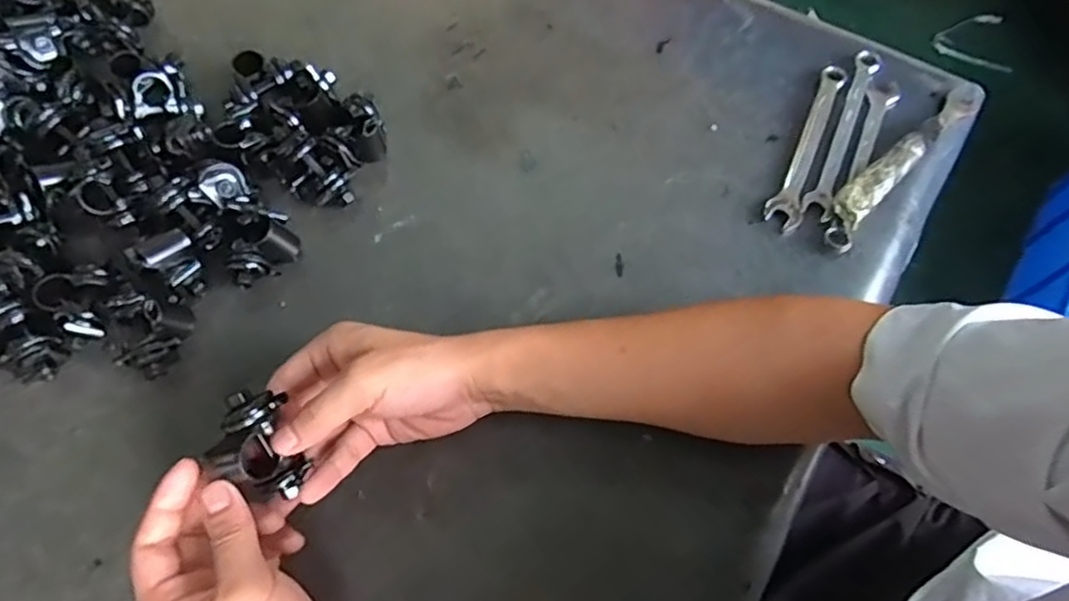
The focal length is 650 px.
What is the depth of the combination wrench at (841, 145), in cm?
50.9
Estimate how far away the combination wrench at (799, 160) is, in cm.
50.6
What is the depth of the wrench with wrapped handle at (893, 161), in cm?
48.9
